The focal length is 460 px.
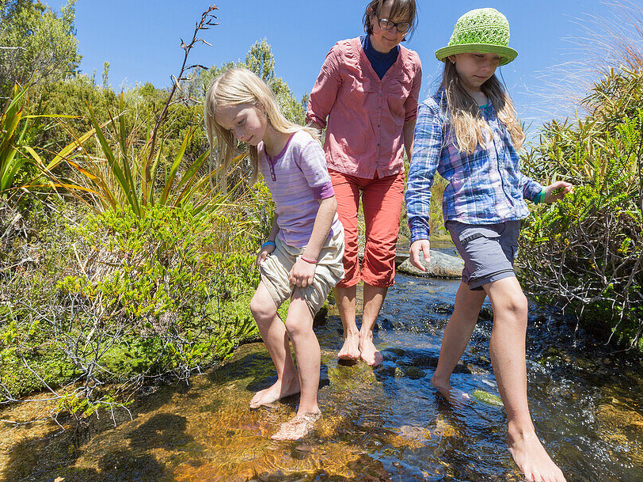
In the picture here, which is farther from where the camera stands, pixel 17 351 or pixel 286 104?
pixel 286 104

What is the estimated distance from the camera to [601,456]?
87.7 inches

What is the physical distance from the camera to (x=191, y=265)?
11.7ft

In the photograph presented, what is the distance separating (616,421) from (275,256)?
215cm

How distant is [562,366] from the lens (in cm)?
340

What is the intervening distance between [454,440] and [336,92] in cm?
234

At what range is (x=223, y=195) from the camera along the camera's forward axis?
175 inches

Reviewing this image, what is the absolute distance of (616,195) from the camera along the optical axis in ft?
10.0

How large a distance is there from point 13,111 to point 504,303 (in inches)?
183

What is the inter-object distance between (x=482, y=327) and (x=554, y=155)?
170cm

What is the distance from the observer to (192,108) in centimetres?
902

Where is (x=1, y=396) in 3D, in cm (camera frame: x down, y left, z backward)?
(90, 186, -267)

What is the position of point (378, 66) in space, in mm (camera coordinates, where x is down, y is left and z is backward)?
(-1219, -401, -3170)

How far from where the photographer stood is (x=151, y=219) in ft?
11.0

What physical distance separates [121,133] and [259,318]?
2.69 meters

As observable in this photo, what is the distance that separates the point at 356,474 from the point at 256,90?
1911mm

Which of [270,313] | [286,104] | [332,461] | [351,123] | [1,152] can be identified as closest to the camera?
[332,461]

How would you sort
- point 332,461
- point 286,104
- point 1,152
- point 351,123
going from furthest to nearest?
1. point 286,104
2. point 1,152
3. point 351,123
4. point 332,461

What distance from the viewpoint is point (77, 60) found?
736 inches

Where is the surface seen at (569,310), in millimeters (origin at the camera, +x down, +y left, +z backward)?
(627, -2243, -4127)

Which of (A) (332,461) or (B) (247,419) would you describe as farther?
(B) (247,419)

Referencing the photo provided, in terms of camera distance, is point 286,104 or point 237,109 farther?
point 286,104

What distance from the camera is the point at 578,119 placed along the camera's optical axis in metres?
3.74
